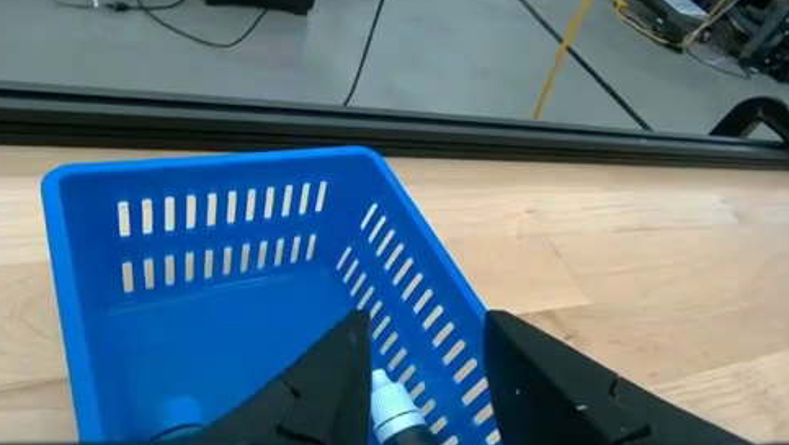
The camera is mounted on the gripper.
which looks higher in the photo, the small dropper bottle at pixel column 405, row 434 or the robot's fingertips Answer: In the photo, the robot's fingertips appear higher than the small dropper bottle at pixel column 405, row 434.
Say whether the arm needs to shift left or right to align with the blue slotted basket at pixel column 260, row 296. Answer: Compared with the jaws, the blue slotted basket at pixel column 260, row 296 is off to the left.
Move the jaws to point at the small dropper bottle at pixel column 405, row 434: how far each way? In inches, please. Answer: For a straight-on approach to the small dropper bottle at pixel column 405, row 434, shift the end effector 0.0 inches left and 2.5 inches down.
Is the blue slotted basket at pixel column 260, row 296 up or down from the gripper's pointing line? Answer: For pointing at the blue slotted basket at pixel column 260, row 296, the required vertical shift in gripper coordinates is down.
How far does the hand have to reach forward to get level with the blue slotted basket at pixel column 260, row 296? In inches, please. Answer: The forward offset of the blue slotted basket at pixel column 260, row 296 from the gripper's fingertips along the gripper's pointing direction is 3.6 inches.
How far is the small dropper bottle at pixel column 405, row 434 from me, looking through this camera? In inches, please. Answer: The range from the camera to the small dropper bottle at pixel column 405, row 434 is 6.8 inches.
